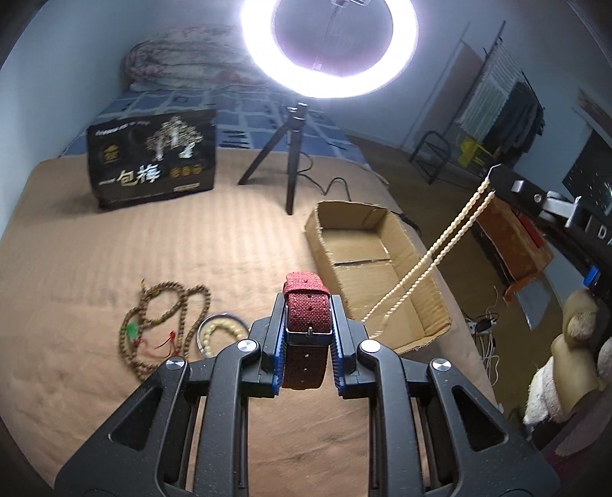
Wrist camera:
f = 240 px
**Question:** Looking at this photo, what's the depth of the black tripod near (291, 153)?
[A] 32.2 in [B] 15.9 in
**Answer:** [B]

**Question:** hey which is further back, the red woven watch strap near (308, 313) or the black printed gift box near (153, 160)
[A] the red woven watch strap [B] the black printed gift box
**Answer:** [B]

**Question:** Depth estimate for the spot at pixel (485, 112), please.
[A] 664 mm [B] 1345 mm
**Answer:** [B]

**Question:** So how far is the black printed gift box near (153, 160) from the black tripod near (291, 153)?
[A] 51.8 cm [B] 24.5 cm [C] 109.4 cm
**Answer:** [B]

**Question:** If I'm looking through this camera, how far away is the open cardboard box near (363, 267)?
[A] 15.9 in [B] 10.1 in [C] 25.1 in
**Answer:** [A]

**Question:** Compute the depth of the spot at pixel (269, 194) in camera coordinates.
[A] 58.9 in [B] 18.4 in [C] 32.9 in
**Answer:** [B]

